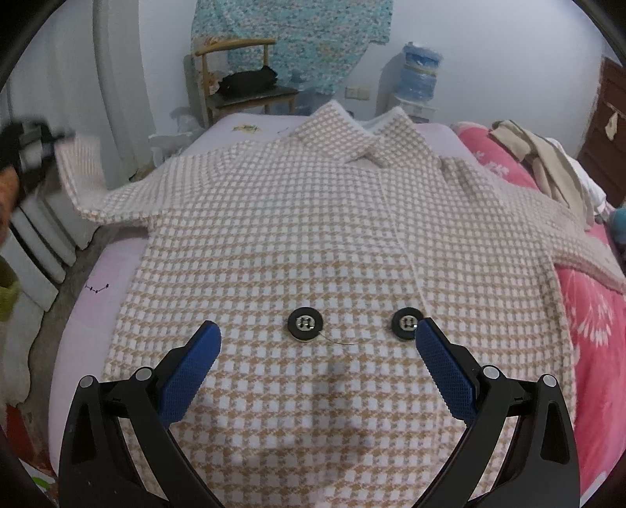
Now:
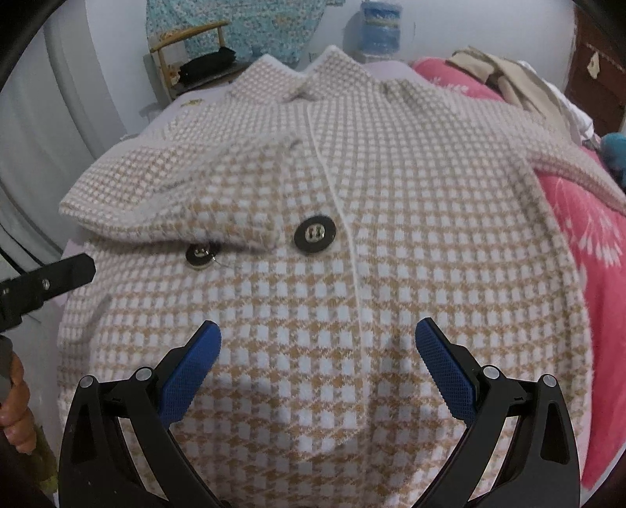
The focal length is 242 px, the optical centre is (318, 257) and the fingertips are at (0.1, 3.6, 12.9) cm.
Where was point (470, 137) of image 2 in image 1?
[512, 233]
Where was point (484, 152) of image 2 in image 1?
[522, 250]
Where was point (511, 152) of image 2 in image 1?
[542, 253]
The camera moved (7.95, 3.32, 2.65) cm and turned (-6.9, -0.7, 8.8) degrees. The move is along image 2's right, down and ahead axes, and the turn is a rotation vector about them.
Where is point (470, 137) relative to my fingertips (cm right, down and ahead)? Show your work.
In image 1: (512, 233)
Lens distortion: too large to triangulate
Depth by eye ≈ 19.6 cm
Right of the camera ≈ 16.2 cm
Down from the camera ≈ -12.8 cm
Offset = (right, down, depth) − fingertips = (16.2, -12.8, 19.6) − (0.1, 3.6, 12.9) = (16.1, -16.4, 6.7) cm
Would the fingertips close on that exact spot? no
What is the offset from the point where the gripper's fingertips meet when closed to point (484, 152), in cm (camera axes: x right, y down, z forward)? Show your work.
In image 1: (522, 250)
Lens distortion: too large to triangulate
Depth by eye ≈ 18.1 cm
Right of the camera ≈ 16.5 cm
Down from the camera ≈ -10.5 cm
Offset = (right, down, depth) − fingertips = (16.5, -10.5, 18.1) − (0.1, 3.6, 12.9) = (16.4, -14.1, 5.2) cm
Would the fingertips close on that exact spot? no
